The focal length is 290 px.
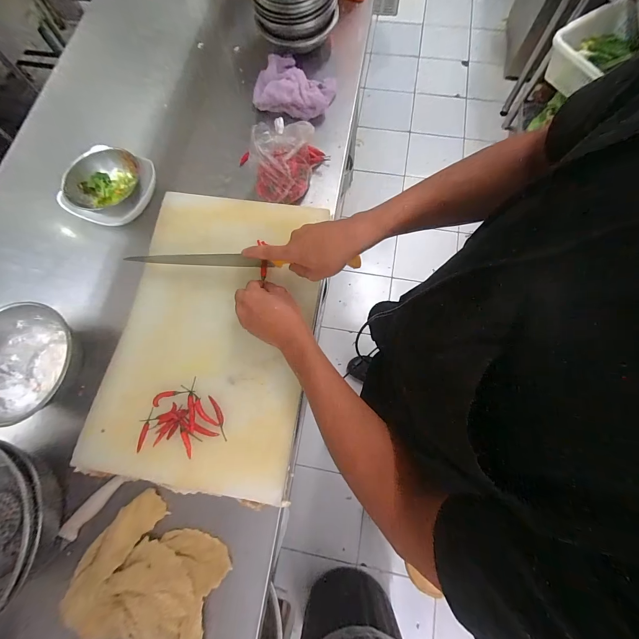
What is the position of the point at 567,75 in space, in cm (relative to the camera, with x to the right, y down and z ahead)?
(84.8, -83.5, 99.9)

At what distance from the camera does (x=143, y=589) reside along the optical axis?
365 mm

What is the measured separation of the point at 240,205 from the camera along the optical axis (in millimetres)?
499

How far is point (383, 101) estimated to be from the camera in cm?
176.8

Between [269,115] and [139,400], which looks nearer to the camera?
[139,400]

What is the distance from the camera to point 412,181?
1651 millimetres

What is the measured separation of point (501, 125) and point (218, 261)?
80.05 inches

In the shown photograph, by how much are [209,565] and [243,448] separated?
15.5 cm

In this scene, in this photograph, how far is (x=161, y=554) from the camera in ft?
1.282

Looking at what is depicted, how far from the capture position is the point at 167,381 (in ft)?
1.416

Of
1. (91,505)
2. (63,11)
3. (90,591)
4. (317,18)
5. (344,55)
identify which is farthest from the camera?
(63,11)

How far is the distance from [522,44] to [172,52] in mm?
1925

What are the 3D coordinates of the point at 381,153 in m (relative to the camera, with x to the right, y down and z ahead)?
(0.356, -0.956, 1.683)

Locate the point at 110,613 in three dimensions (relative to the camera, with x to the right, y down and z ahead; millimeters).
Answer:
(-254, 357, 355)

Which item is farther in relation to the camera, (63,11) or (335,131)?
(63,11)

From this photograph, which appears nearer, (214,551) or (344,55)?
(214,551)

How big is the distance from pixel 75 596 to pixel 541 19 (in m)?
2.610

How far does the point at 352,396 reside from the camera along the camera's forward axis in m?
0.349

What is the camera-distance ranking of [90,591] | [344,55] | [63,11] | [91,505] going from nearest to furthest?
1. [90,591]
2. [91,505]
3. [344,55]
4. [63,11]

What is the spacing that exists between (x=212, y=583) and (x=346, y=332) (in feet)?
3.532

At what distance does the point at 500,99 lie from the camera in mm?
1732

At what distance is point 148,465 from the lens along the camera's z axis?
1.300 ft

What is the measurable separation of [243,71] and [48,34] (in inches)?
67.37
